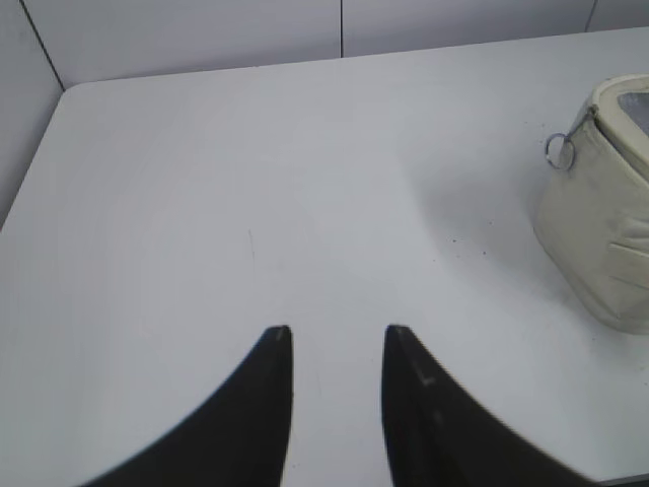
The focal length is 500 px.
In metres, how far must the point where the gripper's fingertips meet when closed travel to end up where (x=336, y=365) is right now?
0.278

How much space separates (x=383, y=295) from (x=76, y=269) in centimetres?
28.5

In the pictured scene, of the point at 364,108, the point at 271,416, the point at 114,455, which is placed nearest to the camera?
the point at 271,416

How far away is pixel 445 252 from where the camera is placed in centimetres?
46.2

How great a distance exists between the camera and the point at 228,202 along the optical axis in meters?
0.519

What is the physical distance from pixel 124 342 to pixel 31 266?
0.140 m

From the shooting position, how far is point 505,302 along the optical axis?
42.2cm

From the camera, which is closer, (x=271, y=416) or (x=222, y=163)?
(x=271, y=416)

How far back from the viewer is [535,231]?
471 mm

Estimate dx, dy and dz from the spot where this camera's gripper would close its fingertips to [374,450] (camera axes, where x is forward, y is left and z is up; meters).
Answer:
(0.223, -0.032, -0.121)

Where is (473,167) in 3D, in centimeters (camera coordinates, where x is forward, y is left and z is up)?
(54.1, -16.0, 6.4)

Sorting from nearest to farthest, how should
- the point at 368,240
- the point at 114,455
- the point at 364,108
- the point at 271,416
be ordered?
the point at 271,416, the point at 114,455, the point at 368,240, the point at 364,108

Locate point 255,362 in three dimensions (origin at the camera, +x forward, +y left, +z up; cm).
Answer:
(9.7, 1.3, -2.6)

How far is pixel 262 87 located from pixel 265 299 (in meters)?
0.346

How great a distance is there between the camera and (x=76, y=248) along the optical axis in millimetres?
486

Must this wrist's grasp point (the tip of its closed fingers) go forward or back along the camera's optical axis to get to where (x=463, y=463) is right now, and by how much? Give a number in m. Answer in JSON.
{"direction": "back", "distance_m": 0.054}

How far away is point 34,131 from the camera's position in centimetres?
61.2

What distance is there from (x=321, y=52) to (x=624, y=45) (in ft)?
1.373

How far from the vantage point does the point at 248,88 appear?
2.197 ft

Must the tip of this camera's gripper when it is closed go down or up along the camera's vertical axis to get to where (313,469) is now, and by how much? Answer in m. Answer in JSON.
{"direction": "down", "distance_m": 0.130}

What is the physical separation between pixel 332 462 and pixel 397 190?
0.912 ft

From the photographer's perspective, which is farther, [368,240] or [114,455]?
[368,240]

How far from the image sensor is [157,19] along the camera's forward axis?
0.639 meters

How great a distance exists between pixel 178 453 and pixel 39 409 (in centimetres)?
37.8

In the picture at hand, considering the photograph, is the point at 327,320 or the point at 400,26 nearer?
the point at 327,320

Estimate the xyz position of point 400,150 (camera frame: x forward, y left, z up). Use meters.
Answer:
(0.565, -0.085, 0.087)

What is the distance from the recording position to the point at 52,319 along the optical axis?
43.2 cm
